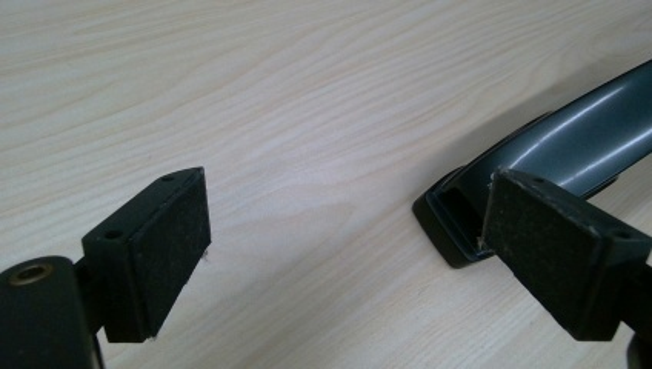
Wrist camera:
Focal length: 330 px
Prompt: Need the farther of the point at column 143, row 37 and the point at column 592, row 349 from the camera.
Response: point at column 143, row 37

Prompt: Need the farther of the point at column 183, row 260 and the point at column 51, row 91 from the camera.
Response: point at column 51, row 91

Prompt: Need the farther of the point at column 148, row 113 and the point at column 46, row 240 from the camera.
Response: point at column 148, row 113

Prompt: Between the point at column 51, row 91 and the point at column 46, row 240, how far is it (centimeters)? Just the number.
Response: 9.2

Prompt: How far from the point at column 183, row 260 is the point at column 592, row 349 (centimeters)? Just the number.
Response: 21.6

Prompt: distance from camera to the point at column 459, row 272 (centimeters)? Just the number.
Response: 18.6

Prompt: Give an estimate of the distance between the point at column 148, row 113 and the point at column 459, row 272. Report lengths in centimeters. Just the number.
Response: 20.2

